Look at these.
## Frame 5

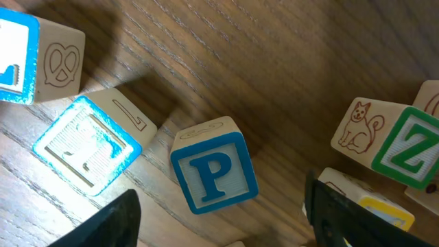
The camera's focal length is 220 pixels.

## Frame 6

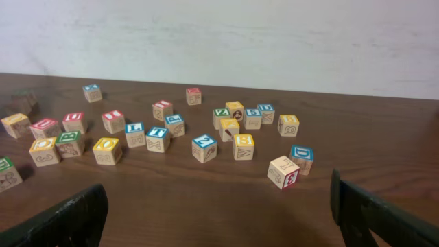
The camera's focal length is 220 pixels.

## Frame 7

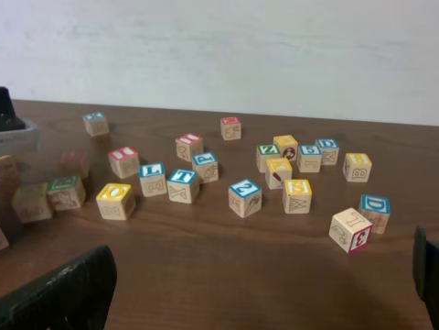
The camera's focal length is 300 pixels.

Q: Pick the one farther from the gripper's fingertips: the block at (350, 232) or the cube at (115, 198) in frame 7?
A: the cube
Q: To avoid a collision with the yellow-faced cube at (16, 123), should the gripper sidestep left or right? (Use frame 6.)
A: right
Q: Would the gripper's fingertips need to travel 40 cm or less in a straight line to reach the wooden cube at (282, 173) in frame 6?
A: yes
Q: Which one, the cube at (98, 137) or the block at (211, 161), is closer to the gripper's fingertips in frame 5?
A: the block
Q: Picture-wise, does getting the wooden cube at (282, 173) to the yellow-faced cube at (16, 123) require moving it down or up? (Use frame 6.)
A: up
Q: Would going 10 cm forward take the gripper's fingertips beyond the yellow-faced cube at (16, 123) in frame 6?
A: no
